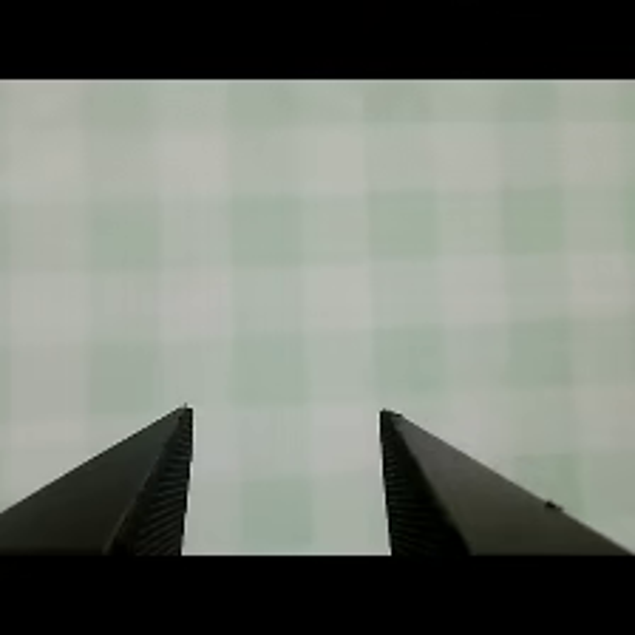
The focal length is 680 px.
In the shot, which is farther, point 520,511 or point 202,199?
point 202,199

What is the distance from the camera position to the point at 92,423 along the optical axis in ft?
1.171

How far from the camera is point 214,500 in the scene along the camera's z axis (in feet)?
1.187

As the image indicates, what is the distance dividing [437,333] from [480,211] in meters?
0.077

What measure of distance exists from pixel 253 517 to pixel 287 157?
199mm

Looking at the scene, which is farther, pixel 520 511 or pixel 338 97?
pixel 338 97

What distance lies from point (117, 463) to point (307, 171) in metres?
0.313

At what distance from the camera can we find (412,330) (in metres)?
0.384

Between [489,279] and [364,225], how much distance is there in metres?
0.079

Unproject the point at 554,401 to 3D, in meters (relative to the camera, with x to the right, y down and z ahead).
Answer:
(0.149, 0.042, 0.392)

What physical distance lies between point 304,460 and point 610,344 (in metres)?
0.193

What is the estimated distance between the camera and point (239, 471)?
14.37 inches

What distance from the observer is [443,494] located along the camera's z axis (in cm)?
8.5

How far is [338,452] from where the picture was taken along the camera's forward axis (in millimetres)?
373

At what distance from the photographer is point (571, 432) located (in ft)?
1.288

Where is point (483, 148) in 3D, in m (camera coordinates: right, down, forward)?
(0.111, -0.106, 0.402)

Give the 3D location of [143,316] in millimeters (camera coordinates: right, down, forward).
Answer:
(-82, -7, 365)

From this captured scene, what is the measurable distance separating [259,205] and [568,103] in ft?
0.655

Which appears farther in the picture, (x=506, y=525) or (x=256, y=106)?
(x=256, y=106)

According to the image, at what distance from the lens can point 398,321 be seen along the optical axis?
383 mm

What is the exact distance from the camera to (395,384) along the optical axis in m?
0.380
